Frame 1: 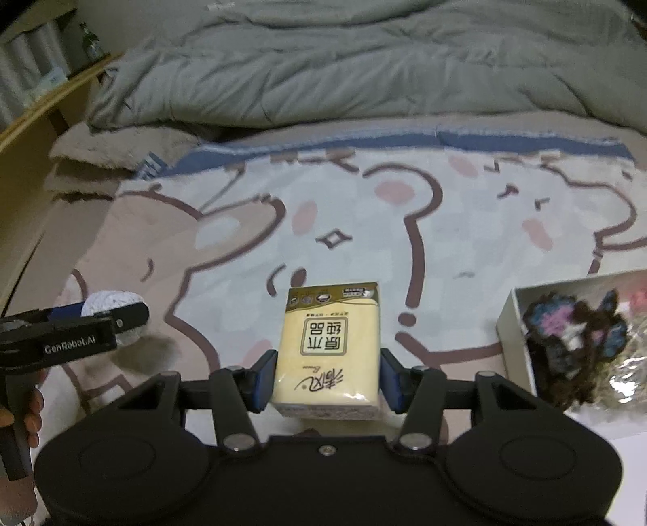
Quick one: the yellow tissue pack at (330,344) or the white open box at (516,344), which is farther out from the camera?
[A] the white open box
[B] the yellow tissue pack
A
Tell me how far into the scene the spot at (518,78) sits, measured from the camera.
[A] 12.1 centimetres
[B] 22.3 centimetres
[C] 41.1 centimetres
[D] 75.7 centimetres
C
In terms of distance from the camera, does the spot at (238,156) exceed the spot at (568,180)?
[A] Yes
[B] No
A
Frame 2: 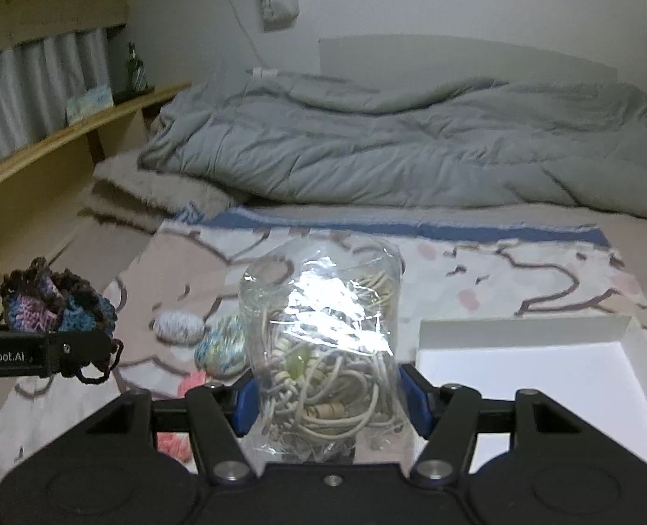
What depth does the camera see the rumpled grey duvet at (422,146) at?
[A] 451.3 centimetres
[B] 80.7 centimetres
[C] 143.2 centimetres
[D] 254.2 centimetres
B
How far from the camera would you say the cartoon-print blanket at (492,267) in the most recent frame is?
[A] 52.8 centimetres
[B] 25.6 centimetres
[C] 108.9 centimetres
A
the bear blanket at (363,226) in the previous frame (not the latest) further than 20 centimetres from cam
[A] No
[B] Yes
B
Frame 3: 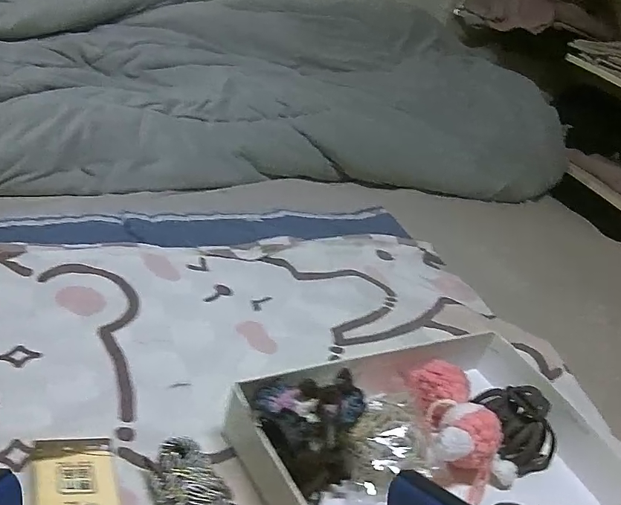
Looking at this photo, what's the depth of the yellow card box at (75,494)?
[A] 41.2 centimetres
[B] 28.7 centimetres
B
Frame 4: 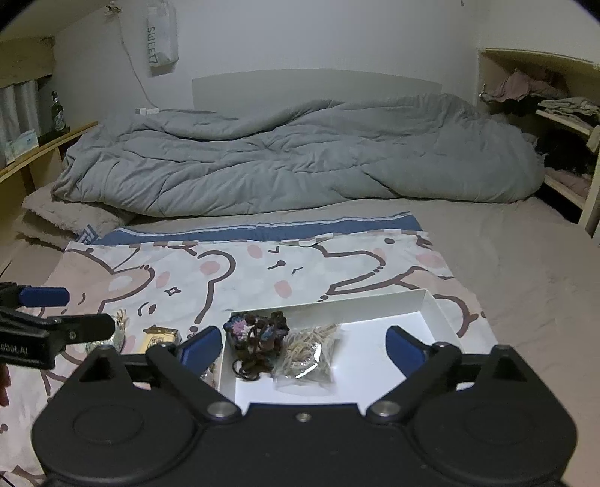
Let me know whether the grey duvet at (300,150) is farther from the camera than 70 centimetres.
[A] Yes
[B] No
A
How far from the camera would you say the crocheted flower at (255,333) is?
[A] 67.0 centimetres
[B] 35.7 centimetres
B
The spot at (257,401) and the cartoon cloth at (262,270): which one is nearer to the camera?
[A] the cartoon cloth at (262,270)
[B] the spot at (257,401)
B
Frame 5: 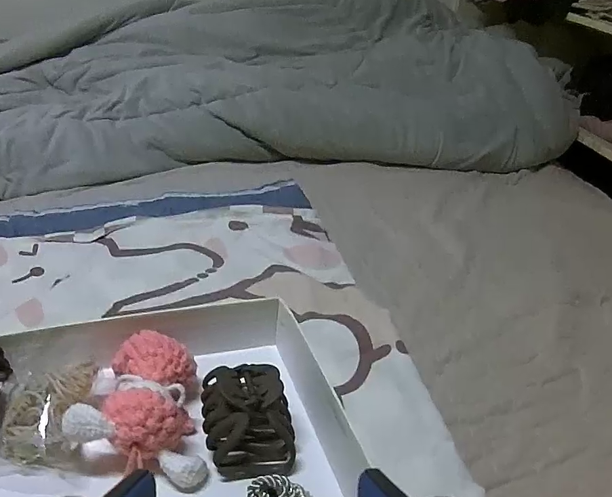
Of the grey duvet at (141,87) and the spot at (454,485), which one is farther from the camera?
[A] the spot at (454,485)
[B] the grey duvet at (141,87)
B
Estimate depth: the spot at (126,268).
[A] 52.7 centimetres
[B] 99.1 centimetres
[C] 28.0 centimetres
A
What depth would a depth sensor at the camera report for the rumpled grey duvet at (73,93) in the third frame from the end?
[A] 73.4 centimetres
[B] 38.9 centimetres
A
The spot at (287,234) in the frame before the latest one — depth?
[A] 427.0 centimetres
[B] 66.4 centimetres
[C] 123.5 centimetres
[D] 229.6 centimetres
B
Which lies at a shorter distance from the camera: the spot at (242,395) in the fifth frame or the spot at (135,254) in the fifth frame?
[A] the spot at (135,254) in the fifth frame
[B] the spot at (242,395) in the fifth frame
B
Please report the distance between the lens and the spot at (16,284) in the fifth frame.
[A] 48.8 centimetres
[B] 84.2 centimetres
A
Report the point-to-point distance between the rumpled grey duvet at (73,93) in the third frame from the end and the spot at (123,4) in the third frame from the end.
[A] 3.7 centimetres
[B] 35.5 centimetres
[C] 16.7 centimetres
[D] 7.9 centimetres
B
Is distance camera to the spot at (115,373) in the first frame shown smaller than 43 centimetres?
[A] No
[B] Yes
B
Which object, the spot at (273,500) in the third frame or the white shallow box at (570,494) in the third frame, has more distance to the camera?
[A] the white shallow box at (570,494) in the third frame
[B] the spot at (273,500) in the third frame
A
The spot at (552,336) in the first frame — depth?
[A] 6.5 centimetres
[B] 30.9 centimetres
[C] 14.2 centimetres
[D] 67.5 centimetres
C
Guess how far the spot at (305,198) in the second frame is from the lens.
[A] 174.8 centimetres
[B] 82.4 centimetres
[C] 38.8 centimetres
B
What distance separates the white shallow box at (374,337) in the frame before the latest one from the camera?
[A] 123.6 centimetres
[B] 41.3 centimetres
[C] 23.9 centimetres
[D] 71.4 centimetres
B
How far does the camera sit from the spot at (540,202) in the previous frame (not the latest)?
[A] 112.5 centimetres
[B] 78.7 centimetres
B
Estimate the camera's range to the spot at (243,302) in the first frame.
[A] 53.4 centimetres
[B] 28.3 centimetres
B
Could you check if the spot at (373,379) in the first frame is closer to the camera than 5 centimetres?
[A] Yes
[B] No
B
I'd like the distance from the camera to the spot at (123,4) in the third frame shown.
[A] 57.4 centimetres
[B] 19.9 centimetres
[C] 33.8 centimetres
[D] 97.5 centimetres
D
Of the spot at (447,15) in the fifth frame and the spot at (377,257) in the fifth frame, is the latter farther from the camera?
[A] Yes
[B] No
B
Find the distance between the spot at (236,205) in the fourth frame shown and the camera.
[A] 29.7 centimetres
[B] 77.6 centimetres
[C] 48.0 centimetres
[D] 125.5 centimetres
B
